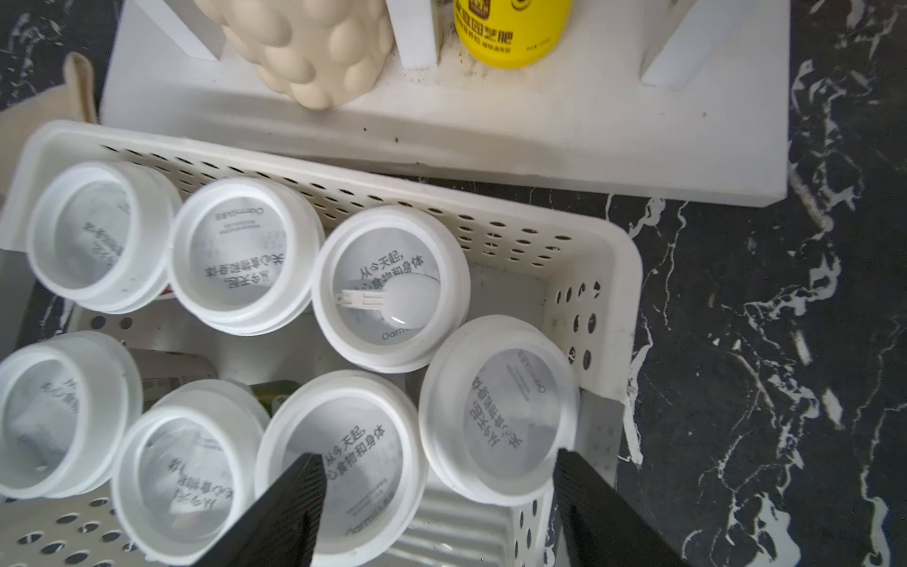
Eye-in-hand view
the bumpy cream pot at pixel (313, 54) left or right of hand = left
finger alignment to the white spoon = 2.2 centimeters left and 2.0 centimeters up
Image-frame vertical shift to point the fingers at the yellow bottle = up
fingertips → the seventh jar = 4.2 centimeters
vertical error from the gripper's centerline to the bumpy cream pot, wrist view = 11.7 centimeters up
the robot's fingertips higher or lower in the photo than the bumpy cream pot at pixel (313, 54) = lower
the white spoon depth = 14.3 centimeters
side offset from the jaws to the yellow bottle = 3.7 centimeters right
